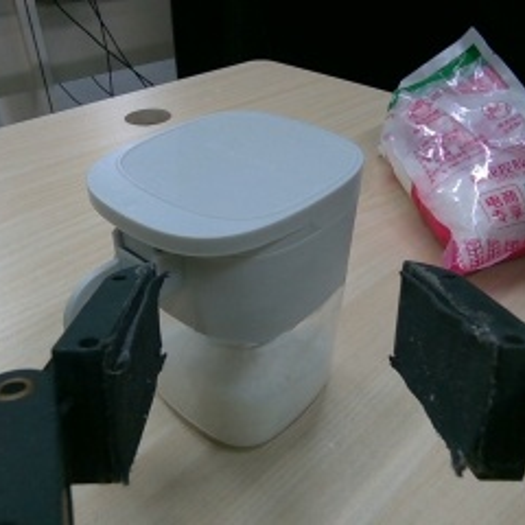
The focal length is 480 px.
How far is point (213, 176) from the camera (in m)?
0.153
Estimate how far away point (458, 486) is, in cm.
18.8
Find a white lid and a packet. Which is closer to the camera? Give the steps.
White lid: pixel (213, 189), depth: about 14.7 cm
Packet: pixel (493, 182), depth: about 28.6 cm
Depths: 14.7 < 28.6
Closer to the camera: white lid
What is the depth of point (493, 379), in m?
0.071
